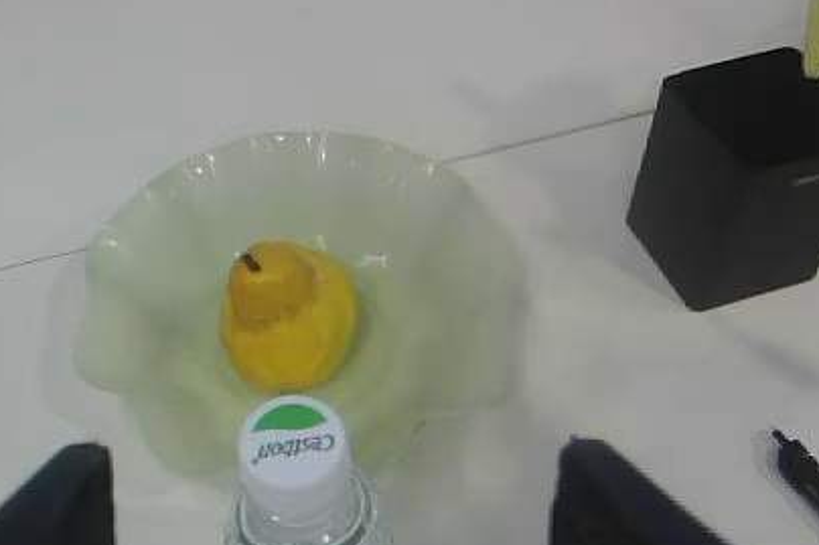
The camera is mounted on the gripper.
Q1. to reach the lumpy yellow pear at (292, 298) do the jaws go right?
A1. No.

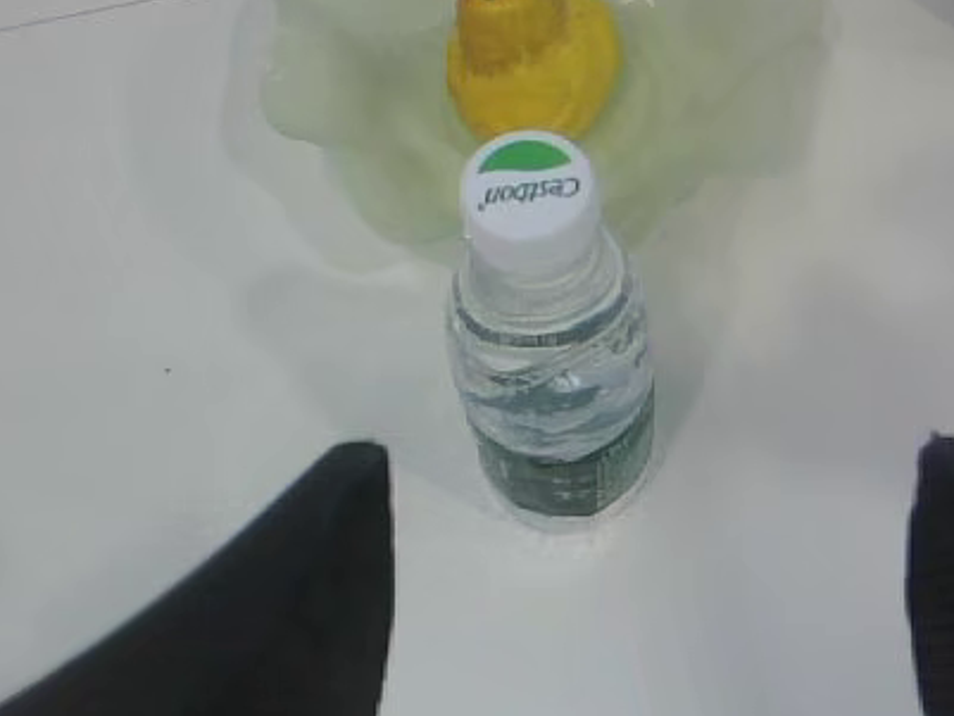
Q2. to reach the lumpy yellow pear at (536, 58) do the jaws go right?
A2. No.

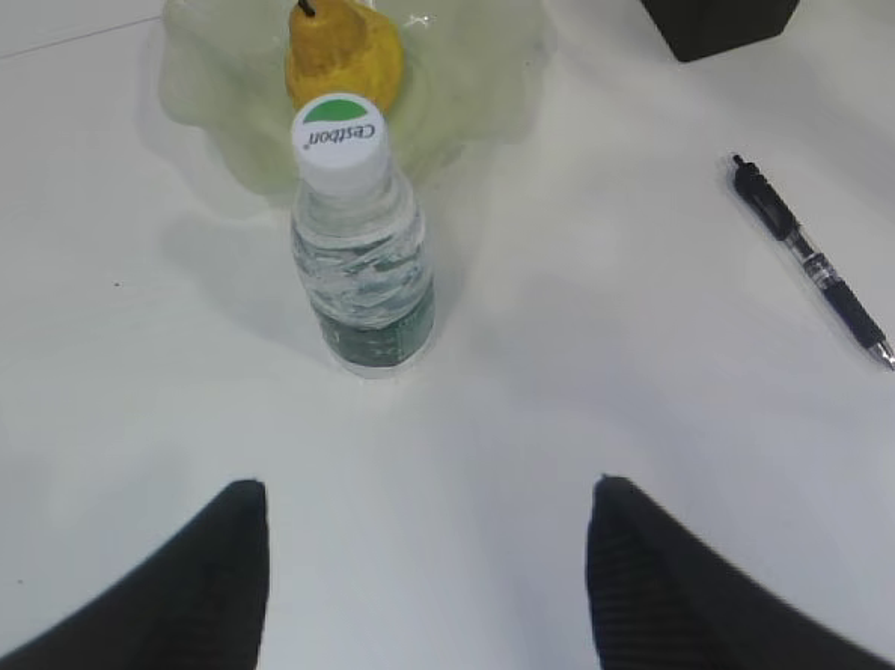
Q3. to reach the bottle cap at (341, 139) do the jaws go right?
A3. No.

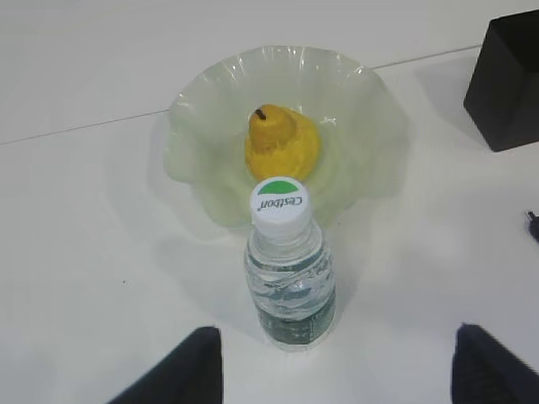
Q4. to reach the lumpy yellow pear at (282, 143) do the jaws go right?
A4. No.

